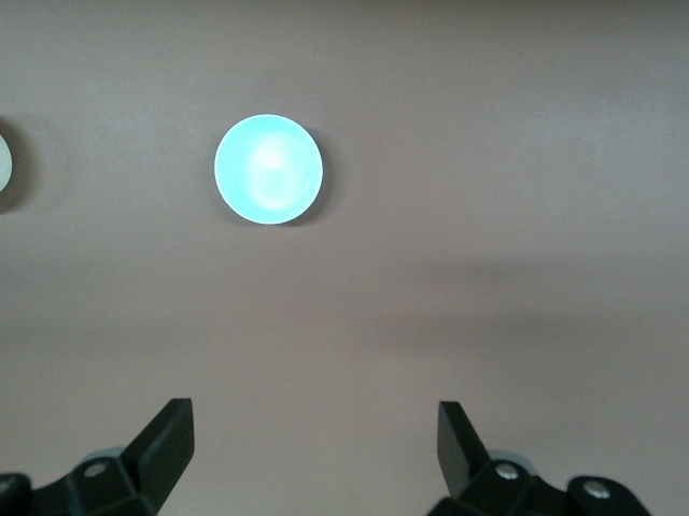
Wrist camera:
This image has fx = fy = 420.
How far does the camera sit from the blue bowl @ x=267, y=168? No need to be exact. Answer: 50 cm
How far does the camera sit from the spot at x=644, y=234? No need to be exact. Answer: 52 cm
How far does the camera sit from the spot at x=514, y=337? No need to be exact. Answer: 54 cm
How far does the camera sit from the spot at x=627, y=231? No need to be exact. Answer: 52 cm
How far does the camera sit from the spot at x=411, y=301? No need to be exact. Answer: 53 cm
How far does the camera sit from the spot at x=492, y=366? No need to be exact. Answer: 55 cm
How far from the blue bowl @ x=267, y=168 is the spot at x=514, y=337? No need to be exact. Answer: 38 cm
